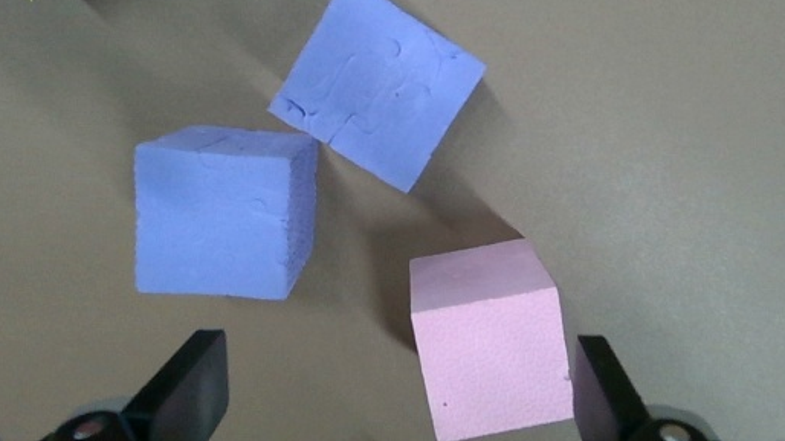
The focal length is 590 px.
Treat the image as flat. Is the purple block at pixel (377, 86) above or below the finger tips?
above
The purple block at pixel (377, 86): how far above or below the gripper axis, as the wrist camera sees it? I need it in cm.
up: 7.8 centimetres
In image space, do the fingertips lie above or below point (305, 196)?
below
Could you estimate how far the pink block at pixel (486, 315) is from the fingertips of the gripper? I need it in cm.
7.7 centimetres
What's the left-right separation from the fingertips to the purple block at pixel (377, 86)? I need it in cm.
left: 1.2 centimetres
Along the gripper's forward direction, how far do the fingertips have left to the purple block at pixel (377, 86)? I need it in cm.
6.5 centimetres
